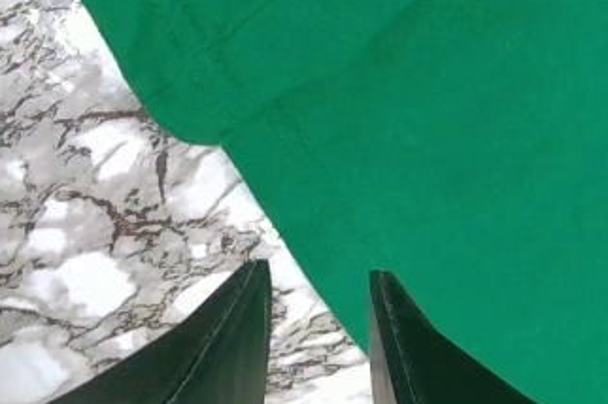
Input: Robot self-check: advance 9.1 cm in gripper direction; still short of the green cloth at <552, 23>? Format: JSON
Output: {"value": false}
Input: Which side would I find the green cloth at <552, 23> on relative to my fingers, left or right? Format: JSON
Output: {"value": "right"}
